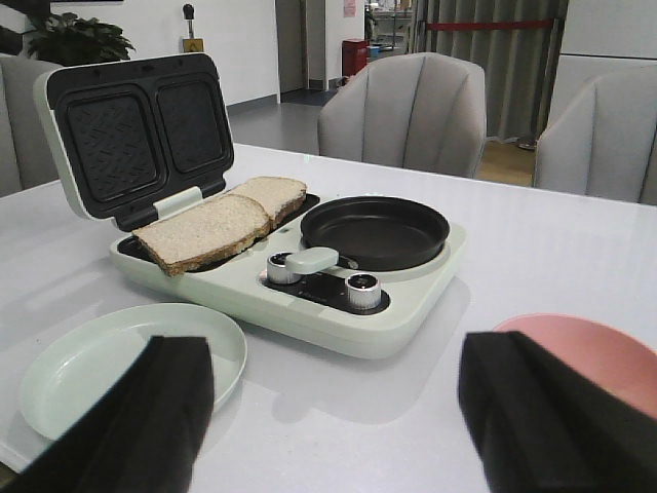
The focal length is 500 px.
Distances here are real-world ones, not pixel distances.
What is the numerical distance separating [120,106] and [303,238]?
10.21 inches

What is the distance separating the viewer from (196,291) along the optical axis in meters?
0.504

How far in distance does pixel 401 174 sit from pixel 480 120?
0.408m

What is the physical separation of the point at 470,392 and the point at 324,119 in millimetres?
1394

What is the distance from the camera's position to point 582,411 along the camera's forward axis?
73mm

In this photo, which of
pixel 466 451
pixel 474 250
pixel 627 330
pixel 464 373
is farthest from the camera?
pixel 474 250

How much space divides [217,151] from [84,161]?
207mm

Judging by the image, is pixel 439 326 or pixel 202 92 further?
pixel 202 92

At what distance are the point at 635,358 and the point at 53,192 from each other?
35.00 inches

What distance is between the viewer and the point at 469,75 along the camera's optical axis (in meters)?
1.326

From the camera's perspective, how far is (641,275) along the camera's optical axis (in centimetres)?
61.0

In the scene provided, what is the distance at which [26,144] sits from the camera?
1427 millimetres

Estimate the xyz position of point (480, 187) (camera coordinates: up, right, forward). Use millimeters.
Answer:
(83, 273, 891)

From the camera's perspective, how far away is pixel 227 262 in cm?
52.3

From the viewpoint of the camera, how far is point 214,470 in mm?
365

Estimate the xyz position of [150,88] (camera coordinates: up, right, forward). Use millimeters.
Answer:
(176, -212, 614)

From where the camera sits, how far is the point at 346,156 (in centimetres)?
148.3

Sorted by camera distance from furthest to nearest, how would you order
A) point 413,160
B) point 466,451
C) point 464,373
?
point 413,160, point 466,451, point 464,373

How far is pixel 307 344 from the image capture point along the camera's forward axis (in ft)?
1.610

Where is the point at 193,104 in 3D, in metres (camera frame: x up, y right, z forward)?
(0.174, -0.177, 0.678)

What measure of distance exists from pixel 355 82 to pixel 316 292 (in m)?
1.103

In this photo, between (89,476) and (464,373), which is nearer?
(89,476)

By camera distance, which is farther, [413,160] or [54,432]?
[413,160]
